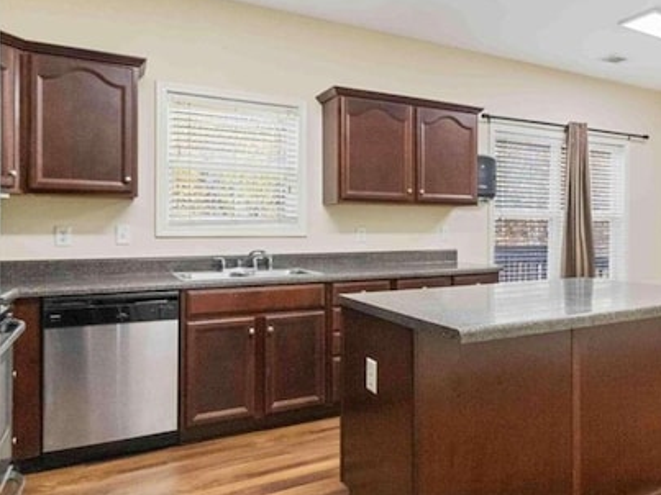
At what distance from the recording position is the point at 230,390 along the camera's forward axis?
318 cm

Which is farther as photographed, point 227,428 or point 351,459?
point 227,428

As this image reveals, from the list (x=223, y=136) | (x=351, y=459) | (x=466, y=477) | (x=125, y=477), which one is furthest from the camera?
(x=223, y=136)

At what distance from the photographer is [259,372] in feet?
10.6

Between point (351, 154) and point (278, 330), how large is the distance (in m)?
1.33

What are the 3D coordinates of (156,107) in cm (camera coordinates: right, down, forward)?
(-109, -89, 363)

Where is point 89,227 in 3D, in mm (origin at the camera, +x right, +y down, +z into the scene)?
(-1432, -121, 3470)

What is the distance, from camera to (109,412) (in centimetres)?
293

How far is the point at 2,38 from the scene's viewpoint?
117 inches

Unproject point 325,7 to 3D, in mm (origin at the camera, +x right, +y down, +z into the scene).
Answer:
(-22, -1669, 3840)

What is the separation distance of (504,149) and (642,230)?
2.00 meters

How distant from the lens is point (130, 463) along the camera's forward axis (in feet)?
9.58

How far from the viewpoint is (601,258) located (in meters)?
5.42

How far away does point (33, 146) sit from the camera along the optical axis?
307 cm

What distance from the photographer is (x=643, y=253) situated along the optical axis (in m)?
5.52

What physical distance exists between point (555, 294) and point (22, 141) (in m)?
2.79

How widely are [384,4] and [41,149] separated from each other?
2309mm

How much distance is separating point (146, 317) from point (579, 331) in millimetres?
2155

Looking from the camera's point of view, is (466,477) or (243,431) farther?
(243,431)

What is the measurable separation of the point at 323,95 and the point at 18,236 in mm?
2087

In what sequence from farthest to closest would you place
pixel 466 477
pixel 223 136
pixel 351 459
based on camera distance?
pixel 223 136
pixel 351 459
pixel 466 477

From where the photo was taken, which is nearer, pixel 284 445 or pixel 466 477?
pixel 466 477

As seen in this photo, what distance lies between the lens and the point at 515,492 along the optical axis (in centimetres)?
194
